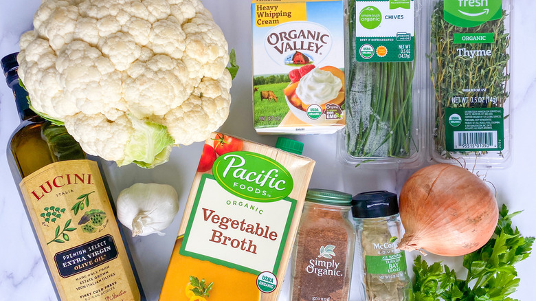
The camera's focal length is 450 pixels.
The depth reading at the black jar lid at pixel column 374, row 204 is 15.3 inches.
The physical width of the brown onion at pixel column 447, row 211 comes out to 3.4 inches.
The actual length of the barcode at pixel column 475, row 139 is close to 1.5 inches.
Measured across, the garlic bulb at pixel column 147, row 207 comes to 2.2 inches.
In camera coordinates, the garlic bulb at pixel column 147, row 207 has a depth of 15.7 inches.
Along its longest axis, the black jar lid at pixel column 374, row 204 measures 1.6 inches.
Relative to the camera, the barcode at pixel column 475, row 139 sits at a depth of 16.5 inches.
